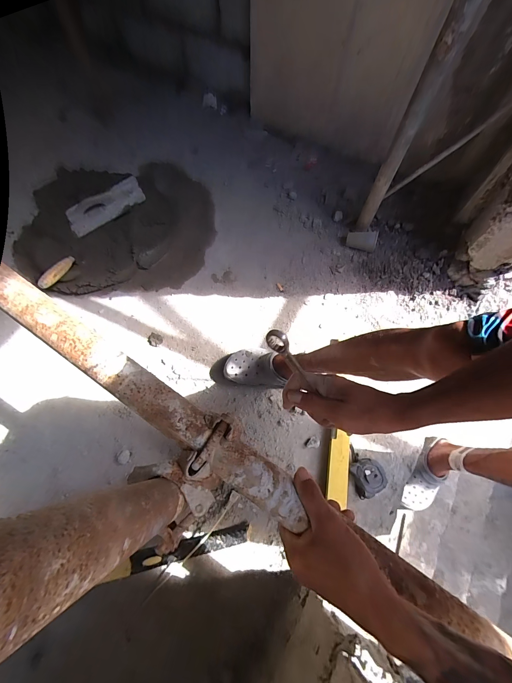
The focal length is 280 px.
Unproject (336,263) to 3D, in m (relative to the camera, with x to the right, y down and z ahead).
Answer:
(0.285, -0.277, 0.992)

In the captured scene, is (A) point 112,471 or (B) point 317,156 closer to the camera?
(A) point 112,471

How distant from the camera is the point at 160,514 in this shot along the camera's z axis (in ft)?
0.79

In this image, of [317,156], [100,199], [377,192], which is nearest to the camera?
[377,192]

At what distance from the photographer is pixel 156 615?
2.054 ft

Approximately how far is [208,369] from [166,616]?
0.58 metres

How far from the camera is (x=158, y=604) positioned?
2.077 ft

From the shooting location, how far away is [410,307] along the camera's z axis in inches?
36.26

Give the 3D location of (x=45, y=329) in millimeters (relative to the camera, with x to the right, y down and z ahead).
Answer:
(-255, -15, 339)

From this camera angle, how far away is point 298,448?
0.77 m

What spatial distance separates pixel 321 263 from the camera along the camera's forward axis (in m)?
0.99

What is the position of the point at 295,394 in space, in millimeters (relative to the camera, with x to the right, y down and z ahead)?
(48, 66, 348)

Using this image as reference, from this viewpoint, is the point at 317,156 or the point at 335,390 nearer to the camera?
the point at 335,390

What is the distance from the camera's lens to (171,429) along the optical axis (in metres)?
0.32

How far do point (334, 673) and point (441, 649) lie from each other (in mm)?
266

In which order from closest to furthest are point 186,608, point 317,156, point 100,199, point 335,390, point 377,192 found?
point 335,390 → point 186,608 → point 377,192 → point 100,199 → point 317,156

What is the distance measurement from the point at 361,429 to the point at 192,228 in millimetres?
958

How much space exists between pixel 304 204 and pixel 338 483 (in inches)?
37.94

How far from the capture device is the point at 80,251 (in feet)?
3.18

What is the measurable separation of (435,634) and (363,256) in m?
0.96

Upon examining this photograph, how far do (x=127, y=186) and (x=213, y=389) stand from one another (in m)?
0.77

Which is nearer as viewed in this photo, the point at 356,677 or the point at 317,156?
the point at 356,677

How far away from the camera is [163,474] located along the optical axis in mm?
311
